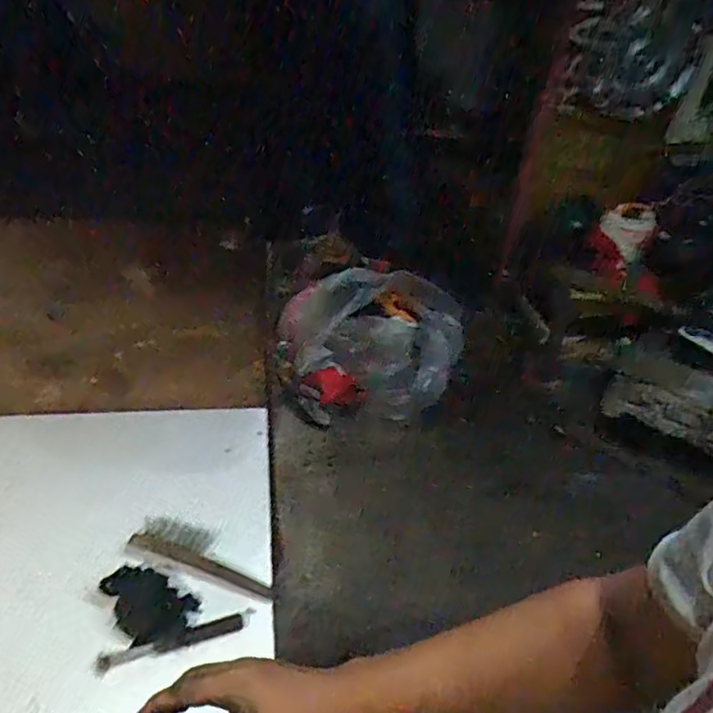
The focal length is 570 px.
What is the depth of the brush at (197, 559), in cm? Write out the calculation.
Edge pixels: (127, 540), (274, 594)
Real size across the view ≈ 20.8 cm
Apparent size = √((274 - 127)² + (594 - 540)²) = 157 px
Distance from the camera = focal length · real size / apparent size = 570 · 20.8 / 157 = 75.5 cm
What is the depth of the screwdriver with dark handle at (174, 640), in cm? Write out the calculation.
Edge pixels: (94, 666), (249, 618)
Real size across the view ≈ 19.5 cm
Apparent size = √((249 - 94)² + (666 - 618)²) = 162 px
Distance from the camera = focal length · real size / apparent size = 570 · 19.5 / 162 = 68.6 cm
